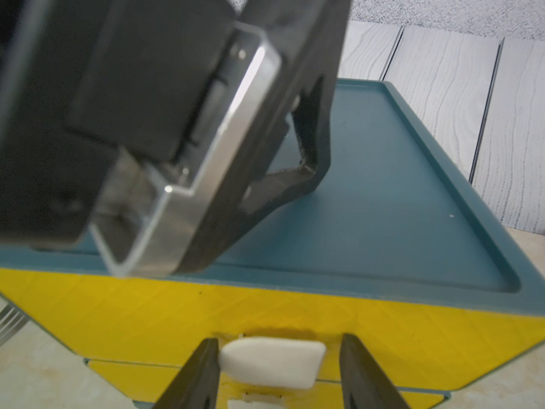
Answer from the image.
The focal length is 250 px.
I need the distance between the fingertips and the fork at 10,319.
Roughly 34.7 centimeters
